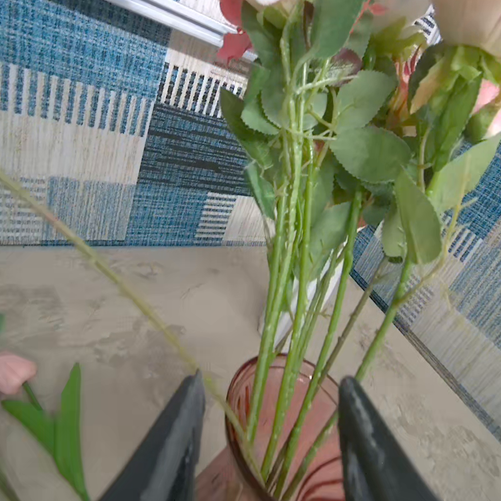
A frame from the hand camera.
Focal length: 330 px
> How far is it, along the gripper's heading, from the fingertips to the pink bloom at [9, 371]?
About 6.6in.
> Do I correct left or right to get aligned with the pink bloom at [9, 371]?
Easy: left.
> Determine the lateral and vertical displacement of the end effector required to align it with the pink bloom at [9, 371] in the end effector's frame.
Shift 10.6in left and 8.0in down.
